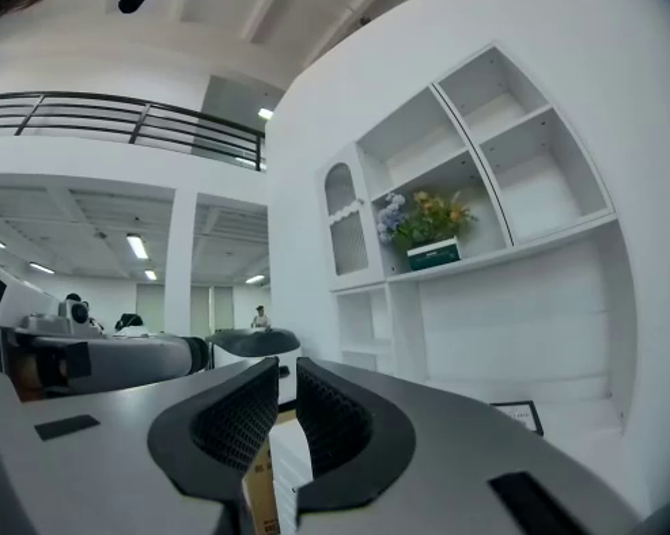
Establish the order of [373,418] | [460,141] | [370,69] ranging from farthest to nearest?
[370,69], [460,141], [373,418]

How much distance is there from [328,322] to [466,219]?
99.8 cm

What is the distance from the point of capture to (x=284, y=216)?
6.085 feet

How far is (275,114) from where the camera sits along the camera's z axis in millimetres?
2261

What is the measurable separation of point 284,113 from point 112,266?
5864 mm

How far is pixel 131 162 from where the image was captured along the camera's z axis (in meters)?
1.206

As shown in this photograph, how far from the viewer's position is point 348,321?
955mm

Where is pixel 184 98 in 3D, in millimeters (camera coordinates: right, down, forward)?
(-2173, -2583, 1979)

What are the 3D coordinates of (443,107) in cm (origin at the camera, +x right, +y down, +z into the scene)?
(39.8, -53.1, 56.9)

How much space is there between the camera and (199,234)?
2709mm

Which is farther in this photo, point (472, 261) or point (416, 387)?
point (472, 261)

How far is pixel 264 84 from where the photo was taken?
103.89 inches

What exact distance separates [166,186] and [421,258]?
212.3 centimetres

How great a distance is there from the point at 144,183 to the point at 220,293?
16.986ft

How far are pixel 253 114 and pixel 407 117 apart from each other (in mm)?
3781

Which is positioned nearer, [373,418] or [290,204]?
[373,418]

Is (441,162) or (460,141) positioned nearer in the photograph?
(441,162)

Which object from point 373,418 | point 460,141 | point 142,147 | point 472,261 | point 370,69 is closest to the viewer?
point 373,418

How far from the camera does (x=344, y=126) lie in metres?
1.278

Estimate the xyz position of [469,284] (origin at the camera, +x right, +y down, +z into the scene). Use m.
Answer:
(0.520, 0.069, 0.750)

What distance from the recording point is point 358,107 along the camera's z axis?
118.1 cm

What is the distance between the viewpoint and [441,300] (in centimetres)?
82.7

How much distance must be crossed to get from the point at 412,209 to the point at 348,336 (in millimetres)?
604
